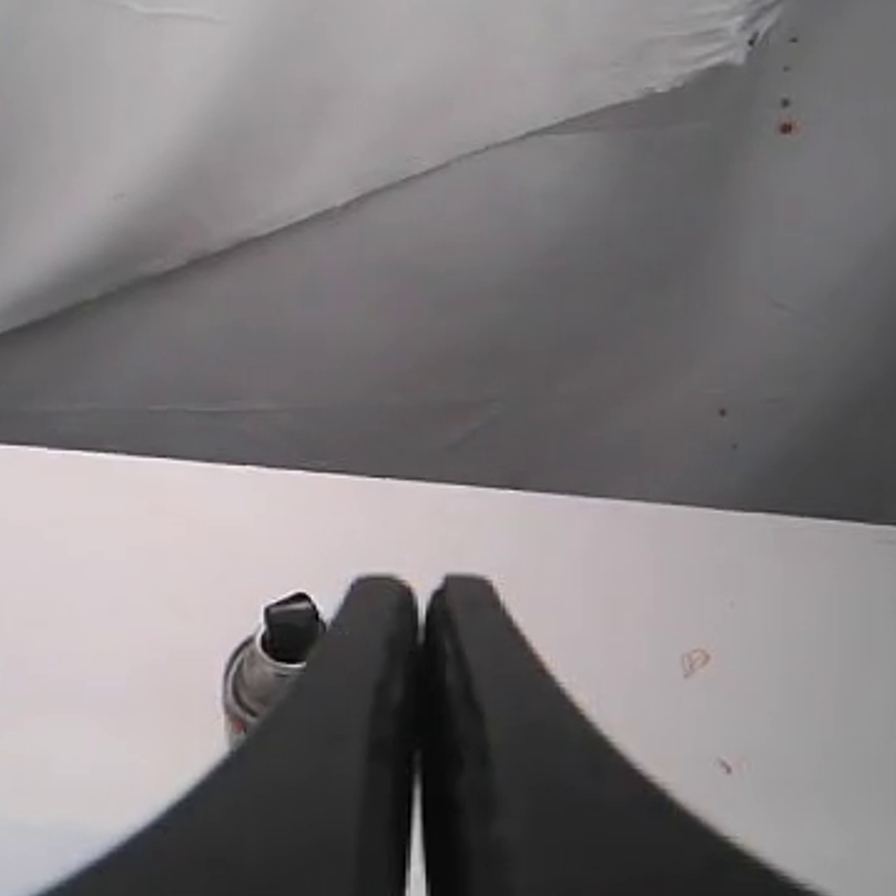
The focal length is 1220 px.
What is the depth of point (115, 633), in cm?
68.0
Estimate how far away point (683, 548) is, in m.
0.730
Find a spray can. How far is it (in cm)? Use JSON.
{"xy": [265, 665], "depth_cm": 46.1}
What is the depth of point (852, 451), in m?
1.075
